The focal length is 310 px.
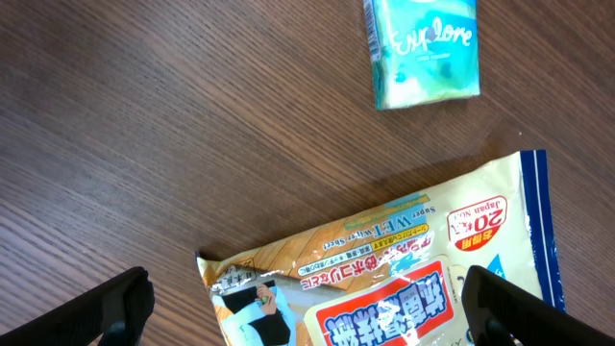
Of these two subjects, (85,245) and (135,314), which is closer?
(135,314)

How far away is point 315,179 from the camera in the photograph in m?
0.20

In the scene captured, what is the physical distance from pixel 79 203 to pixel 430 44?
22.2cm

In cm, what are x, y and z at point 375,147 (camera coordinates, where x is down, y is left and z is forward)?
(-1.6, -4.2, 19.7)

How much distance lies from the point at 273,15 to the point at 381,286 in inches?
6.63

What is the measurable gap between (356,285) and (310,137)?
0.09m

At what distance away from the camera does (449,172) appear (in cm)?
20.4

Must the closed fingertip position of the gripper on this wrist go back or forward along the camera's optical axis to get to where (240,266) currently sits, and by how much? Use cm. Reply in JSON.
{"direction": "forward", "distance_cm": 9.2}

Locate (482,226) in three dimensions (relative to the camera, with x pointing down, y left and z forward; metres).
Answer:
(0.033, -0.108, 0.192)

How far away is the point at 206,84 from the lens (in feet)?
0.59

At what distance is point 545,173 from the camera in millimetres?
205

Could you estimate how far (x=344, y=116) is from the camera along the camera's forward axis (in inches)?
7.51

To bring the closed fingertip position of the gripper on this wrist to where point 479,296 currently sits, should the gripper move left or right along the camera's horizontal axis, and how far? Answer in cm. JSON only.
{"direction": "right", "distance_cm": 4.9}

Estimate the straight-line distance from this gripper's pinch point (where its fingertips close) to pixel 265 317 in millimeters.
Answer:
103

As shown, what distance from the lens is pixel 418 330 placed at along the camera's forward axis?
0.20 meters

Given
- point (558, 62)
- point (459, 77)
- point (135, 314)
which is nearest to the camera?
point (135, 314)

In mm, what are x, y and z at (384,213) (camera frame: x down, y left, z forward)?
(24, -47, 190)

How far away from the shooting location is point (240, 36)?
0.17 m

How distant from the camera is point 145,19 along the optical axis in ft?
0.56

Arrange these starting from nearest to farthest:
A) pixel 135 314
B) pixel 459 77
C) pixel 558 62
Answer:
pixel 135 314 < pixel 459 77 < pixel 558 62

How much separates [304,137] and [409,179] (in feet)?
0.24

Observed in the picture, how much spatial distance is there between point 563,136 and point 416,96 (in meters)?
0.12

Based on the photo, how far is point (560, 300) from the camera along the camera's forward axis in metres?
0.22

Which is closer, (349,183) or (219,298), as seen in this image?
(219,298)

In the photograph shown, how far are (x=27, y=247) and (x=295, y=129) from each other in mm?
184

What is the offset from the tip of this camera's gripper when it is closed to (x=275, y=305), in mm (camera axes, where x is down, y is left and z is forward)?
(43, 18, 86)

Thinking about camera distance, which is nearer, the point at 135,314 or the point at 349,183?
the point at 135,314
